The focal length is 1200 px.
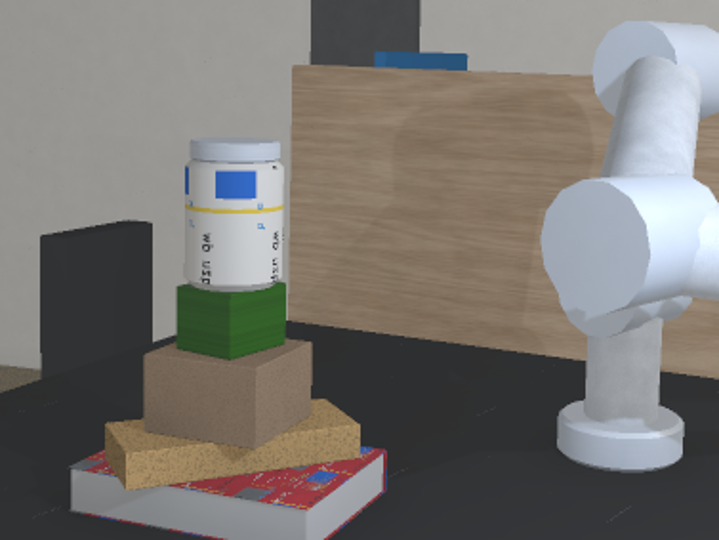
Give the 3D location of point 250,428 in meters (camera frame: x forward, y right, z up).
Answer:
(0.909, -0.079, -0.116)

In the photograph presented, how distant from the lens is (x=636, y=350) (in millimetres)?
1051

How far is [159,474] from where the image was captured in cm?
91.4

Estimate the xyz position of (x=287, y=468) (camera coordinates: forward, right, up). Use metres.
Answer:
(0.954, -0.055, -0.153)

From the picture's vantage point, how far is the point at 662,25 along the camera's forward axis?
97.7 cm

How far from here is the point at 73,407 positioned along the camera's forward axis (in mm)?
1228

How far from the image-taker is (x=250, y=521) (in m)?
0.896

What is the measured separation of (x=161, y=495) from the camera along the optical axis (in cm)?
92.6

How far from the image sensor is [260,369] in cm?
90.6

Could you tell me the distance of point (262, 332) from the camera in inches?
37.24

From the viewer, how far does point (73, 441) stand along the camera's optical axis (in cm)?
112.5
